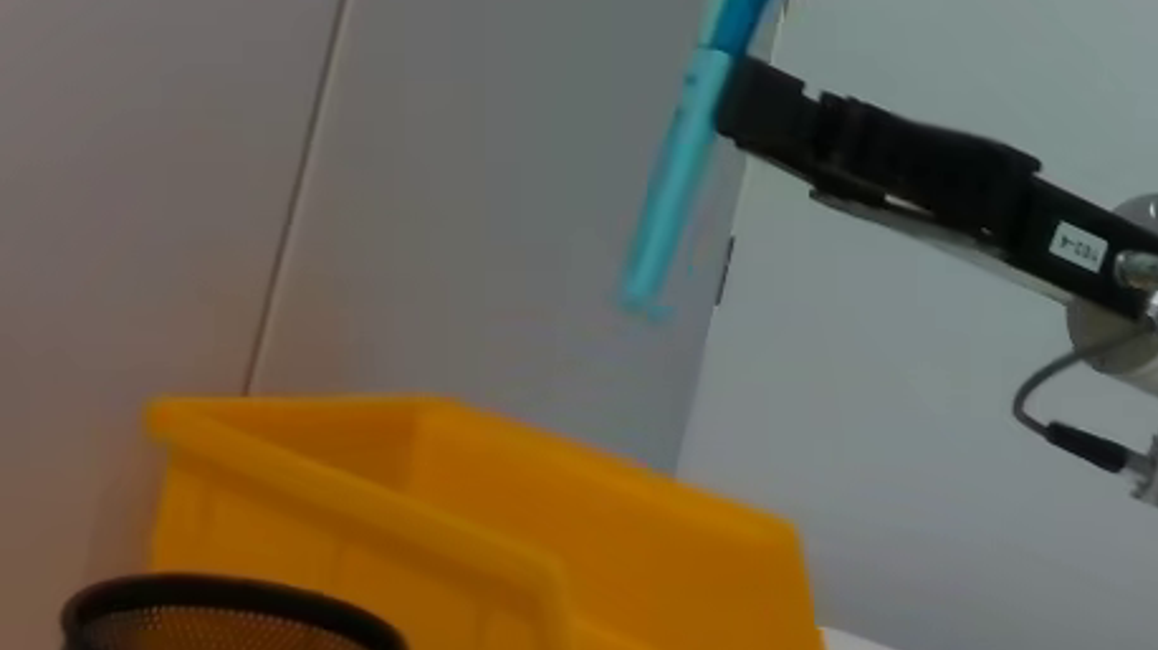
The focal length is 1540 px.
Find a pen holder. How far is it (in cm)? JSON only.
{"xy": [228, 648], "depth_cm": 41.7}
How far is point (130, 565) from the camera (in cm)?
55.4
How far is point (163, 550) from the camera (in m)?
0.527
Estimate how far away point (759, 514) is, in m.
0.560
